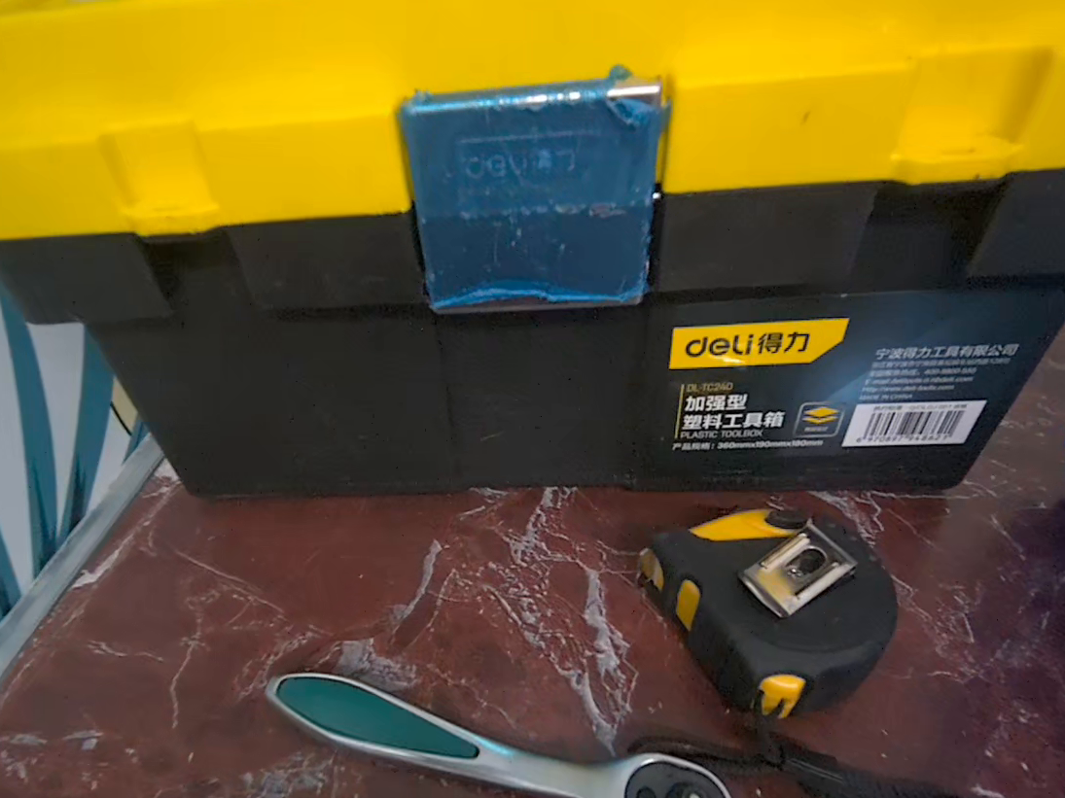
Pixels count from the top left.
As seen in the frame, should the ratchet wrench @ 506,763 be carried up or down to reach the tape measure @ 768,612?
up

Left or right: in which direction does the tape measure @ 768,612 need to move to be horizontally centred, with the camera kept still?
left

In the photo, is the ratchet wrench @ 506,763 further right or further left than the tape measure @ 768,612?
left

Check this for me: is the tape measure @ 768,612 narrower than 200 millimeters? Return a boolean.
true

